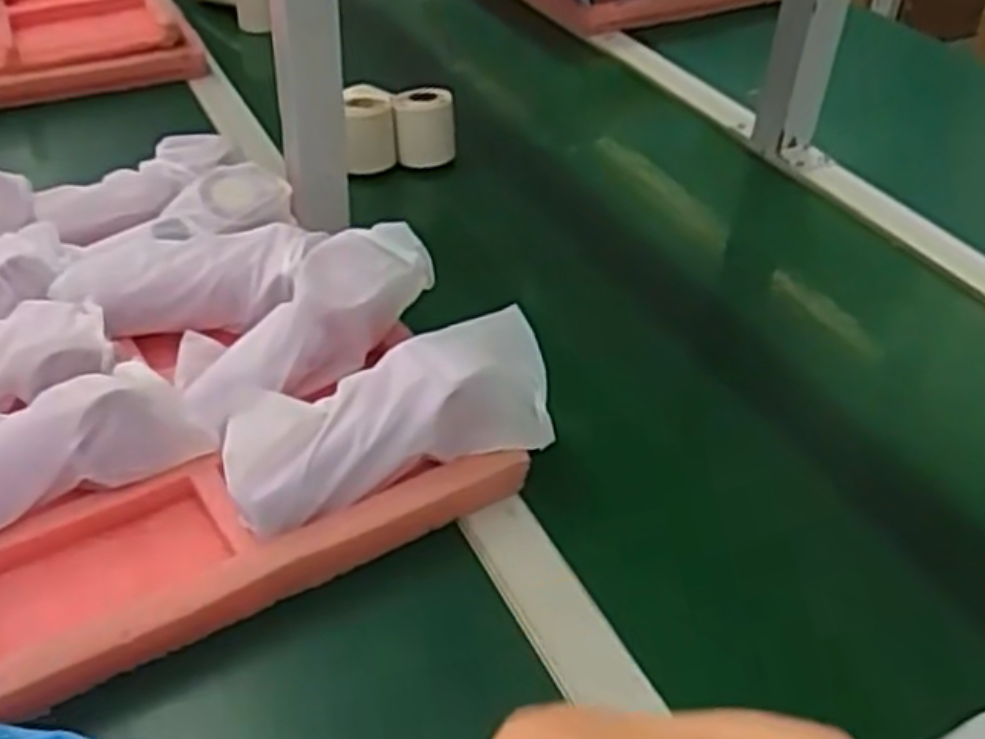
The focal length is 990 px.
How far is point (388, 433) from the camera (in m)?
0.527
